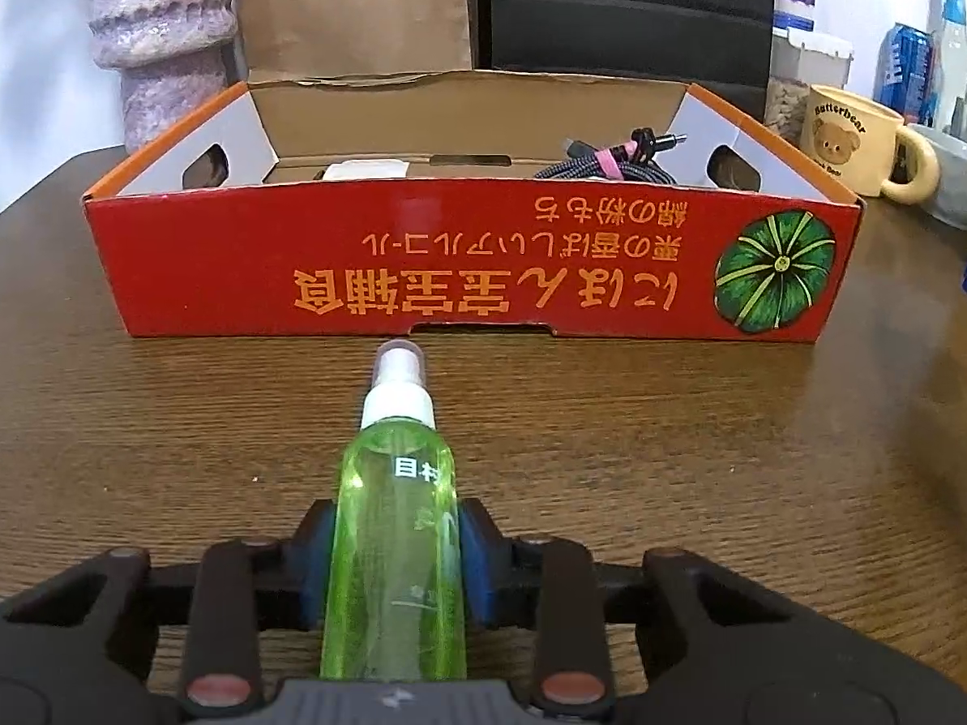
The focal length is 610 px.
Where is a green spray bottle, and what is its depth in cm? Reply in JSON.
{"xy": [395, 601], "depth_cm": 11.0}
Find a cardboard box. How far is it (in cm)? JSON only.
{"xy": [449, 234], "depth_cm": 21.8}
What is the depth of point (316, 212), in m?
0.22
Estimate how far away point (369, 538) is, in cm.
12.1
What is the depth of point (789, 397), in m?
0.21
